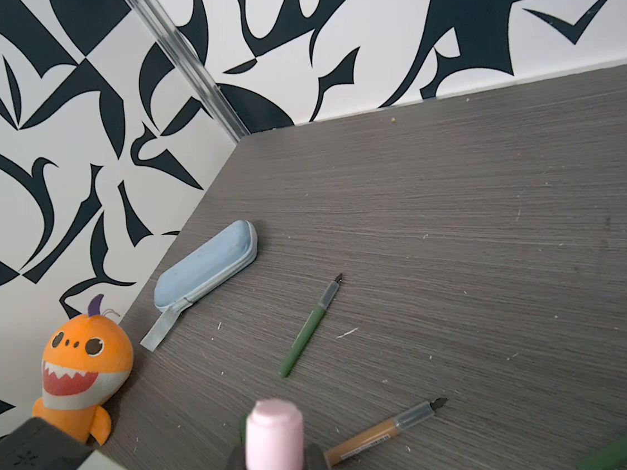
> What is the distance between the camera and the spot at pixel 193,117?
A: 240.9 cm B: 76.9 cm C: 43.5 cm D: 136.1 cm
B
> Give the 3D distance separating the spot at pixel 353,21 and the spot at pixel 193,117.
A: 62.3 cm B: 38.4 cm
B
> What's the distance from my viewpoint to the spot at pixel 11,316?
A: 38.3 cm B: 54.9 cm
B
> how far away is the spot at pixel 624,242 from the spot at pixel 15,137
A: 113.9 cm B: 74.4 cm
B
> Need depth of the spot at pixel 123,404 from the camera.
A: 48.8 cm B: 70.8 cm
A
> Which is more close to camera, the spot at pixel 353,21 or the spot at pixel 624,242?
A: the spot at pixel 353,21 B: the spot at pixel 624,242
B
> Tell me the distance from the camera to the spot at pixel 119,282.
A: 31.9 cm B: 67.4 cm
B
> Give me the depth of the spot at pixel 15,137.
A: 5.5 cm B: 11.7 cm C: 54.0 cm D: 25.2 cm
C
